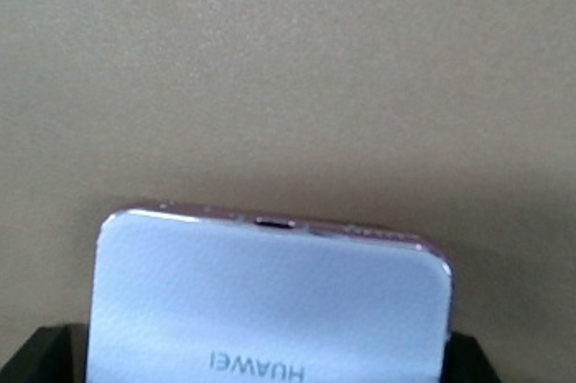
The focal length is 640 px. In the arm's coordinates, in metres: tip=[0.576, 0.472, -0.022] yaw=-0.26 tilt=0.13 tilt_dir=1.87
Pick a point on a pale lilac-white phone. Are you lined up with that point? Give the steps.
Pale lilac-white phone: at (269, 378)
Going straight down, the gripper lands at: (261, 347)
Error right in the image ≈ 0.006 m
Error up in the image ≈ 0.008 m (measured in the arm's xy plane; from this camera angle, the point appears below the landing spot)
Image right, in the arm's axes = (cos(yaw), sin(yaw)) = (cos(-0.26), sin(-0.26)) = (0.966, -0.257)
Image up, in the arm's axes = (-sin(yaw), cos(yaw)) = (0.257, 0.966)
Move = error right × image right + error up × image up = 0.006 × (0.966, -0.257) + 0.008 × (0.257, 0.966) = (0.008, 0.006) m
New position = tip + move = (0.576, 0.472) + (0.008, 0.006) = (0.584, 0.478) m
Length of the move = √(0.008² + 0.006²) = 0.010 m
Lined up (within 0.02 m)? 0.010 < 0.02, so yes
